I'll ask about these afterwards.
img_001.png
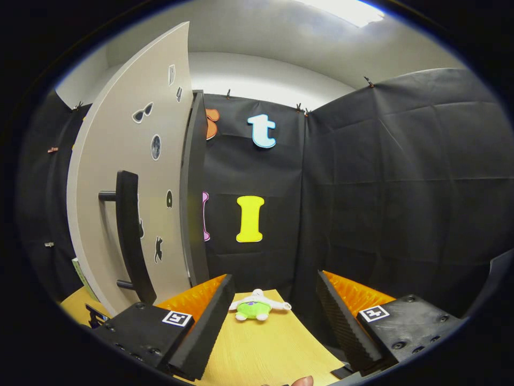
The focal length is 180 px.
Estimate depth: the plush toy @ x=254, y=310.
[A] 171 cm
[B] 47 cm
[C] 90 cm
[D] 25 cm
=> B
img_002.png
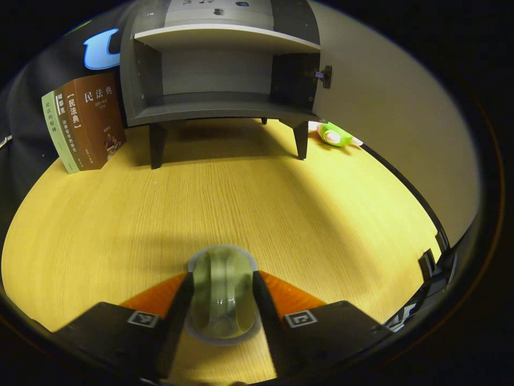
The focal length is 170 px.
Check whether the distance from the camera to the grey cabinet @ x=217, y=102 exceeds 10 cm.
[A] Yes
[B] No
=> A
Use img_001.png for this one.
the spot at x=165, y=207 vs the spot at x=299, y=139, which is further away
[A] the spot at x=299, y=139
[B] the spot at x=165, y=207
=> A
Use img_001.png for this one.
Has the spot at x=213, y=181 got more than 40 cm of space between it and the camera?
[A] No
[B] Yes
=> B
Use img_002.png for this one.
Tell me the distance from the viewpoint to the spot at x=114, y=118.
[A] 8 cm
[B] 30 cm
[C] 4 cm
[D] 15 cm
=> B
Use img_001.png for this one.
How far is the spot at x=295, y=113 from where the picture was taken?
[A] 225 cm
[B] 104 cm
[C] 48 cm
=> B
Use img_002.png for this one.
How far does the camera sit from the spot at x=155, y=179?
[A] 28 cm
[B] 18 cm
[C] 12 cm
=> A
